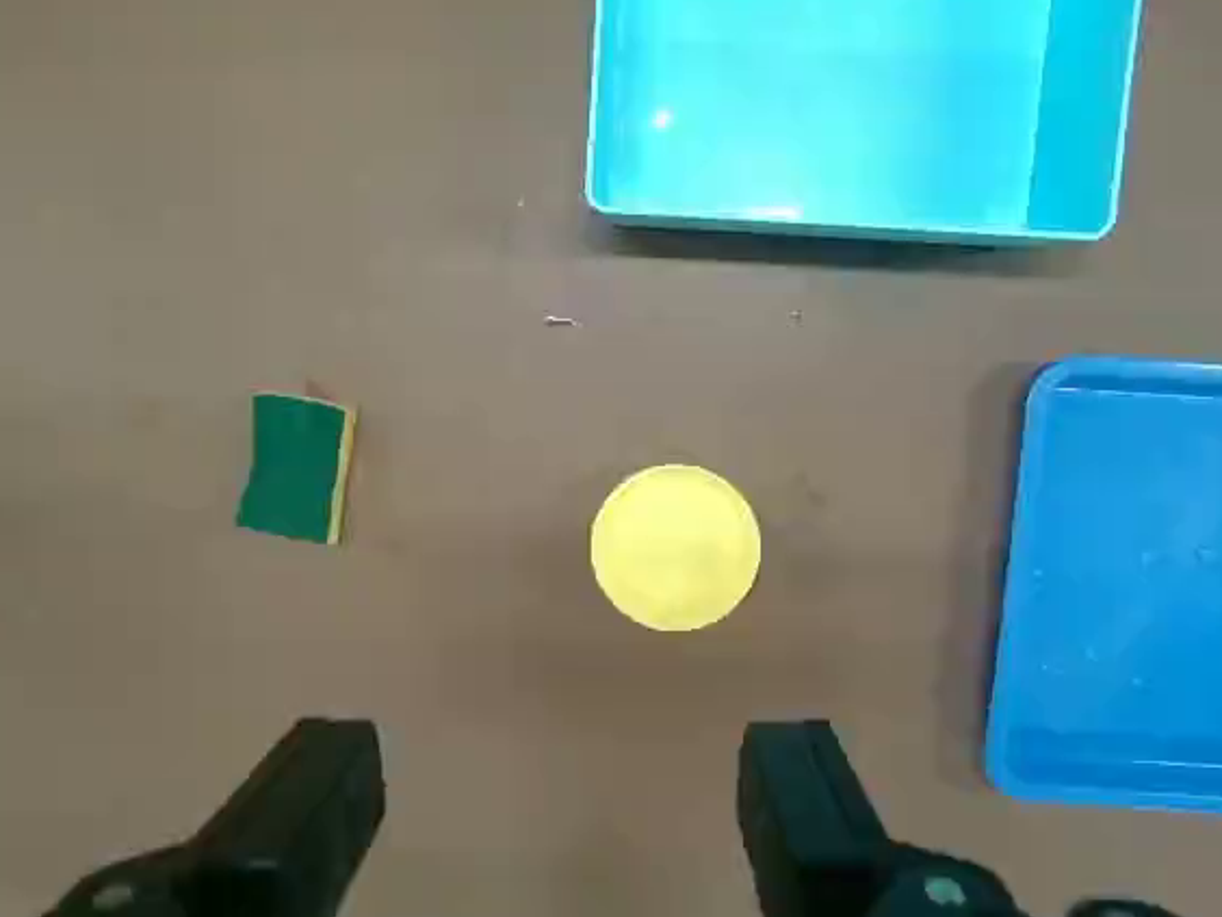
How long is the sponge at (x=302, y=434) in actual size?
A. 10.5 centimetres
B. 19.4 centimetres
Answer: A
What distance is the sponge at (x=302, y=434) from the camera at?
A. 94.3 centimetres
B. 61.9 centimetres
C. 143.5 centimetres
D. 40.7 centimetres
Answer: B
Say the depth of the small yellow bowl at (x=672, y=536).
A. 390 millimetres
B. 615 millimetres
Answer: B
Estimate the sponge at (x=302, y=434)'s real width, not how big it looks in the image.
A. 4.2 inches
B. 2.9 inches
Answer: B
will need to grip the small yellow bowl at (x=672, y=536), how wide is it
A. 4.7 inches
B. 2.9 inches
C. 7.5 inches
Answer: A
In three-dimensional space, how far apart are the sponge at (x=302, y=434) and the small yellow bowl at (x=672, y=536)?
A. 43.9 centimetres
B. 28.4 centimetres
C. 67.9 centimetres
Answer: B
